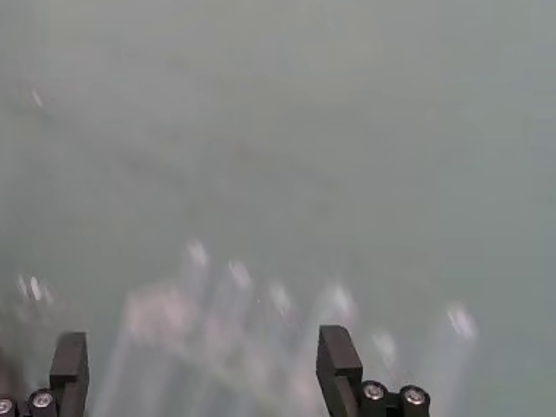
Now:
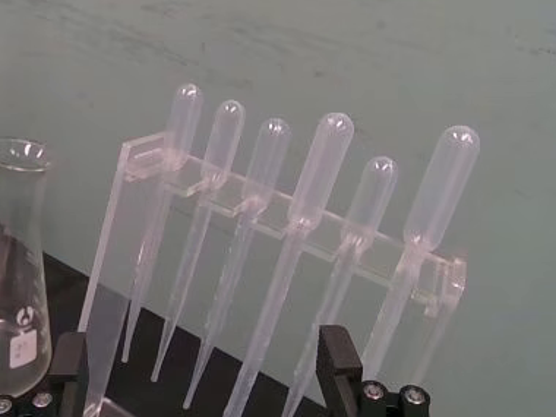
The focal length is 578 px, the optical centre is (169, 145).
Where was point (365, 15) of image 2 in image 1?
[362, 153]
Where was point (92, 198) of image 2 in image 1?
[89, 317]
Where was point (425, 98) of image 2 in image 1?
[422, 237]
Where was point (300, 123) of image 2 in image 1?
[300, 254]
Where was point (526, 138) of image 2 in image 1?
[523, 282]
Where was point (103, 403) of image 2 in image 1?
out of view
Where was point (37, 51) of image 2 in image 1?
[44, 168]
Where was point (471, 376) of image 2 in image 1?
out of view
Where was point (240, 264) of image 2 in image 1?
out of view
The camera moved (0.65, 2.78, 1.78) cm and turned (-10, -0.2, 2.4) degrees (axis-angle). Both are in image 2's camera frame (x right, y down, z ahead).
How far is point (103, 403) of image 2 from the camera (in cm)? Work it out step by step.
Same point in image 1: out of view, so can't triangulate
Depth ≈ 36.1 cm
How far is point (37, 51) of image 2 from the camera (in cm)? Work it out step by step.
Same point in image 1: (44, 168)
Lens distortion: small
With the camera's turn undone = (44, 168) rotated by (10, 0.2, -2.4) degrees = (44, 72)
Disparity in y = 72 - 51 = 21 px
Pixels from centre = 72 - 145 = -73 px
Depth = (focal length · move down - pixels from centre · move ahead) / disparity = (578 · 2.78 - (-73) · 1.78) / 21 = (1606.84 - (-129.94)) / 21 = 1736.78 / 21 = 82.7 cm
